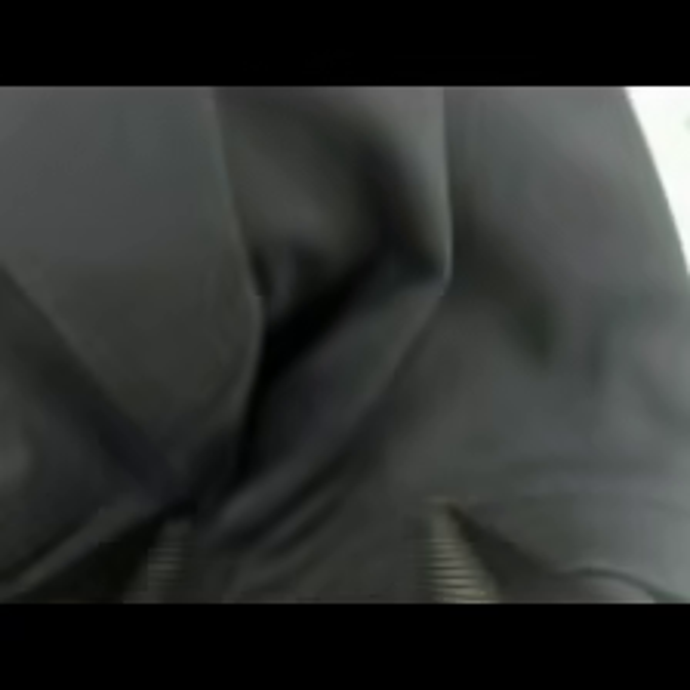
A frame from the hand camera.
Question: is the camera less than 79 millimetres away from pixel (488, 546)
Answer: No.

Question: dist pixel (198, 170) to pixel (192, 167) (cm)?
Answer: 0.2 centimetres.

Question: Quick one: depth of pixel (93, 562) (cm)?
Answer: 14.8 centimetres.

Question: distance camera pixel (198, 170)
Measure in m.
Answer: 0.175 metres.

